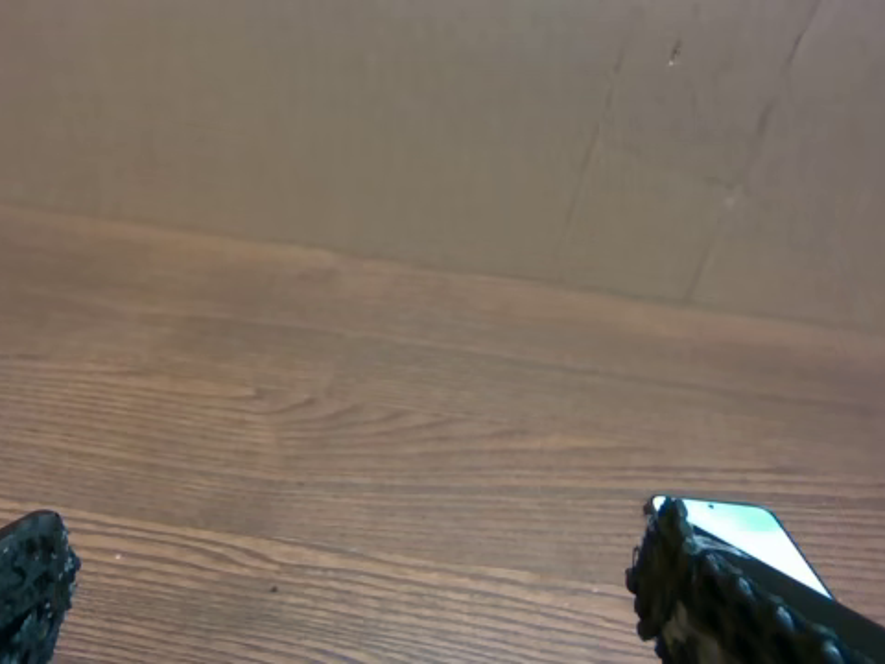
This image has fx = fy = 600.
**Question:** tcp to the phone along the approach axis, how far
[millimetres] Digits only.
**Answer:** 186

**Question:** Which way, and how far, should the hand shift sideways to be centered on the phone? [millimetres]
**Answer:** right by 216

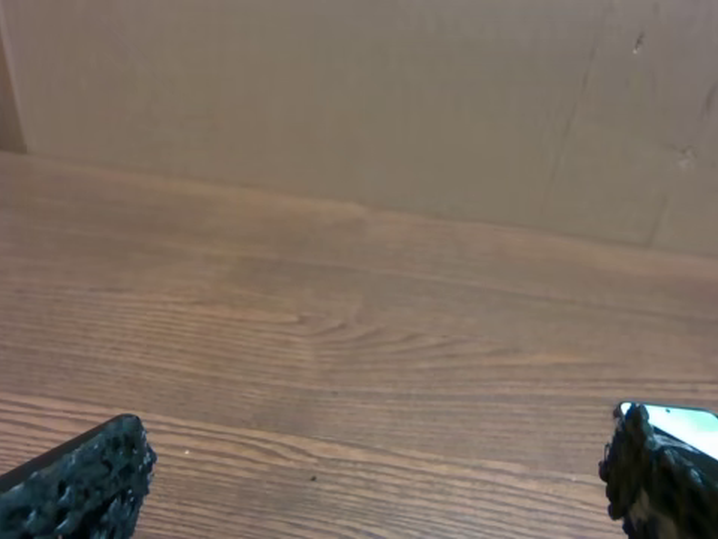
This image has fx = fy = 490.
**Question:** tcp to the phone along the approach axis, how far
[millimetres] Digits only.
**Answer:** 186

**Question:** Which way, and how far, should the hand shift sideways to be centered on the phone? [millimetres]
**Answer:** right by 215

